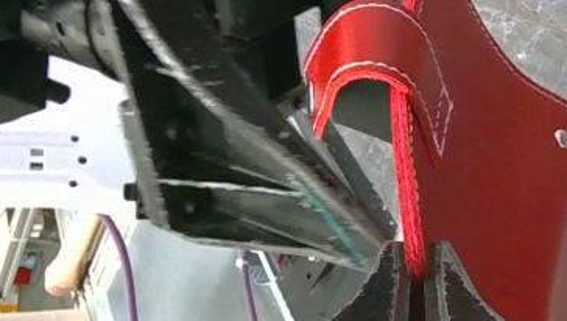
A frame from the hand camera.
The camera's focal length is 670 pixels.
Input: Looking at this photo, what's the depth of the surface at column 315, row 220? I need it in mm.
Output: The surface at column 315, row 220 sits about 215 millimetres away.
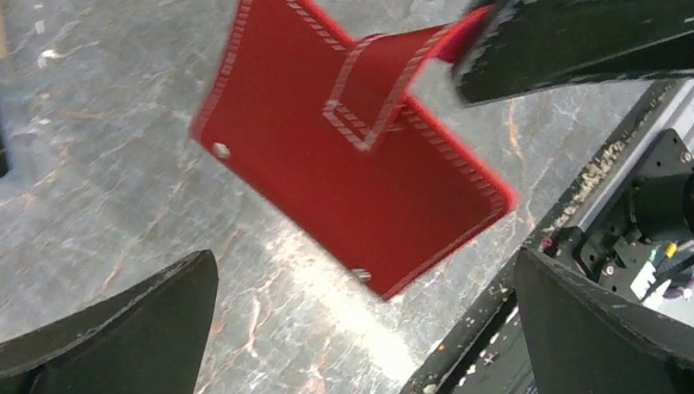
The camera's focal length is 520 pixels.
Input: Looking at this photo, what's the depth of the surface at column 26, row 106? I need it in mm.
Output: The surface at column 26, row 106 sits about 317 millimetres away.
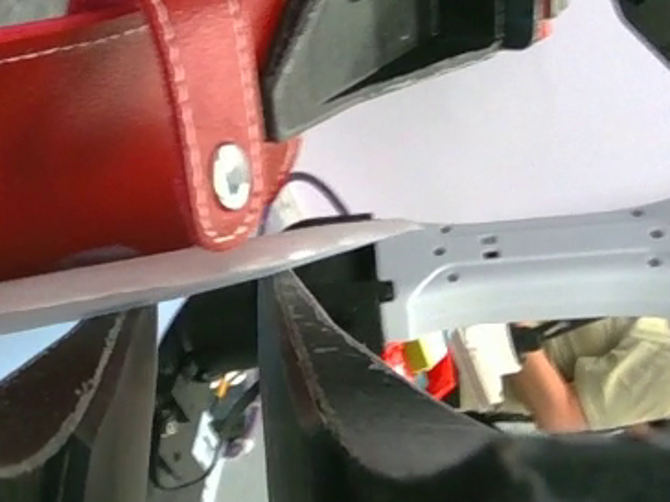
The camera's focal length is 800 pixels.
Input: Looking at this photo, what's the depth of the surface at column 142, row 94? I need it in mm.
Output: The surface at column 142, row 94 sits about 120 millimetres away.
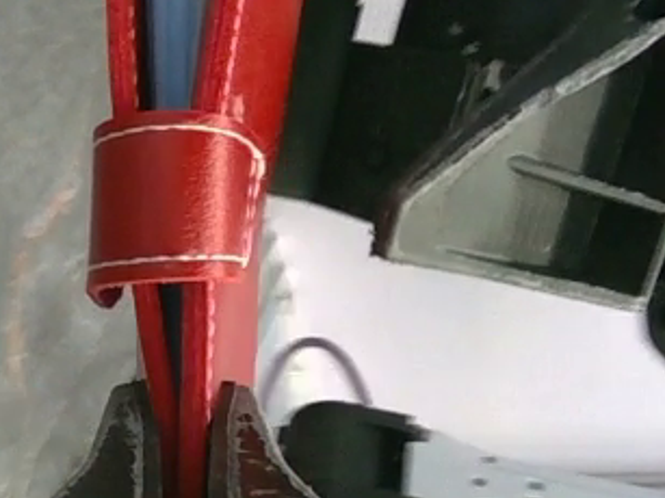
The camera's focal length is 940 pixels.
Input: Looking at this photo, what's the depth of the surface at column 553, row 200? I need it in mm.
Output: The surface at column 553, row 200 sits about 214 millimetres away.
